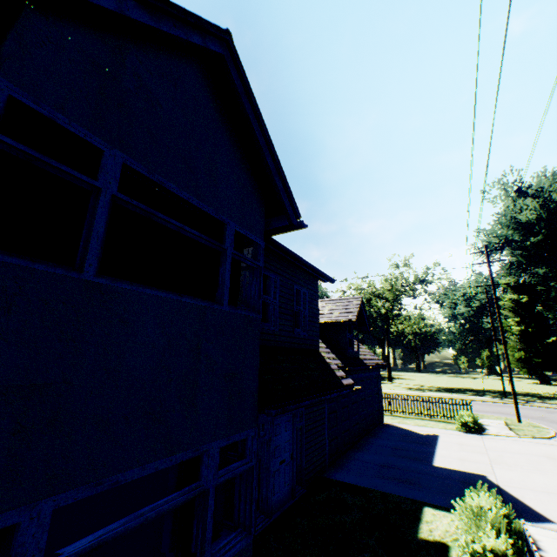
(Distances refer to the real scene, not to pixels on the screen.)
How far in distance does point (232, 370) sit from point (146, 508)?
18.5ft

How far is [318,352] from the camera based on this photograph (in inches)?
395

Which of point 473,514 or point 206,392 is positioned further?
point 473,514

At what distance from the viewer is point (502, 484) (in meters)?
8.87

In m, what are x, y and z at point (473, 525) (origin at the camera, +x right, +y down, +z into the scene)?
(3.84, 4.87, 5.50)

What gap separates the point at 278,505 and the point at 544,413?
24947 mm

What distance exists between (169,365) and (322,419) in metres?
7.97

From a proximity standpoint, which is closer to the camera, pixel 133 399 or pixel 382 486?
pixel 133 399

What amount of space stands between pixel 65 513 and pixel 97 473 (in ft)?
21.3

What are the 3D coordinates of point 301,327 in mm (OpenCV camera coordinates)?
(809, 1724, 9766)

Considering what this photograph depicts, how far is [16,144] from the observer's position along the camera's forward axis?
2477mm

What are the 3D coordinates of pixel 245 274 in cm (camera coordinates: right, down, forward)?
(-83, -10, 705)

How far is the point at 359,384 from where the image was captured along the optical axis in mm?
14141

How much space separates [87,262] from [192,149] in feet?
8.13

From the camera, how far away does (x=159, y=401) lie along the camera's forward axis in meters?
3.36

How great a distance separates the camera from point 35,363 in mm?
2406

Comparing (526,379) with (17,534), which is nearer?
(17,534)

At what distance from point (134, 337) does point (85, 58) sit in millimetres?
3164

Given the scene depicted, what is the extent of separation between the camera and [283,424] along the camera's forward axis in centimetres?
772

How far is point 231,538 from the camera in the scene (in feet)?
14.3

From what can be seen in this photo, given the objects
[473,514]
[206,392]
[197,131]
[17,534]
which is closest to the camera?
[17,534]

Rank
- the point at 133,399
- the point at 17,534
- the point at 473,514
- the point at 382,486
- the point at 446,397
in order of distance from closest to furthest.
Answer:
the point at 17,534
the point at 133,399
the point at 473,514
the point at 382,486
the point at 446,397

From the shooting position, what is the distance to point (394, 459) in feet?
35.8
